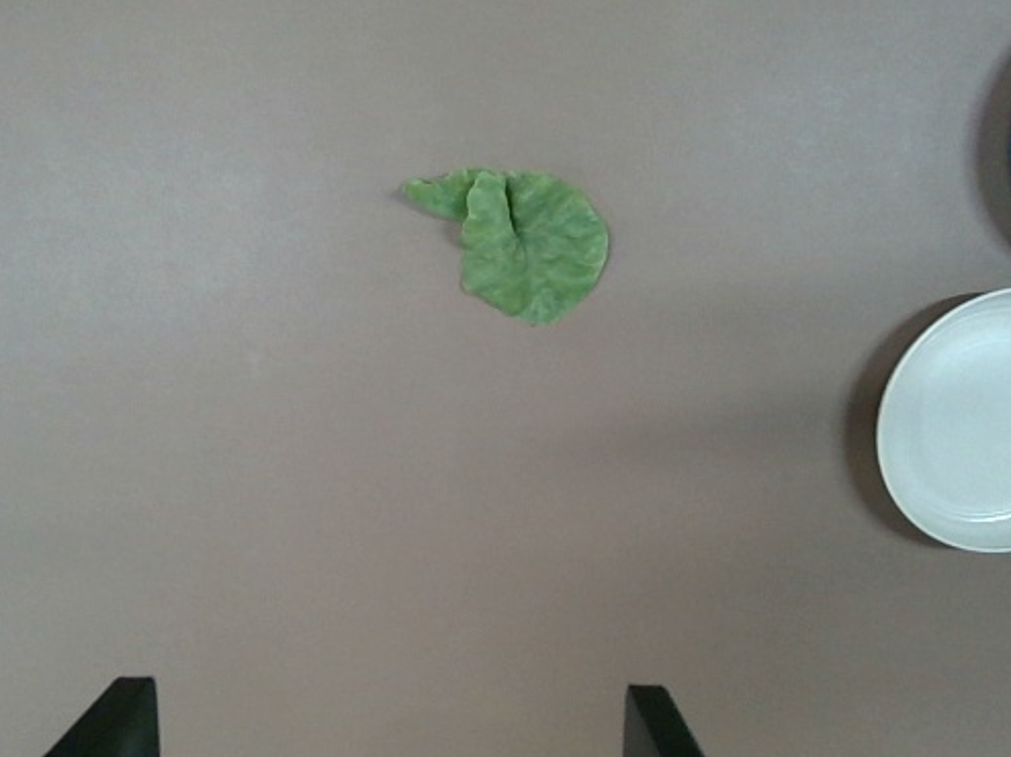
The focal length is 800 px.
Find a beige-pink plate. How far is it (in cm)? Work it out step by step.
Location: (989, 418)
Endpoints: (982, 295), (982, 551)
Apparent span = 551 - 295 = 256 px
Physical span: about 19.5 cm
Depth = focal length * physical span / apparent span = 800 * 19.5 / 256 = 60.9 cm
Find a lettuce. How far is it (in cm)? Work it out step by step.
Location: (518, 244)
Endpoints: (478, 168), (569, 309)
Apparent span = sqrt((569 - 478)^2 + (309 - 168)^2) = 168 px
Physical span: about 11.9 cm
Depth = focal length * physical span / apparent span = 800 * 11.9 / 168 = 56.7 cm
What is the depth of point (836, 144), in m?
0.556
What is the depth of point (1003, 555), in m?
0.620
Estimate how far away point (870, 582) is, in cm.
62.5
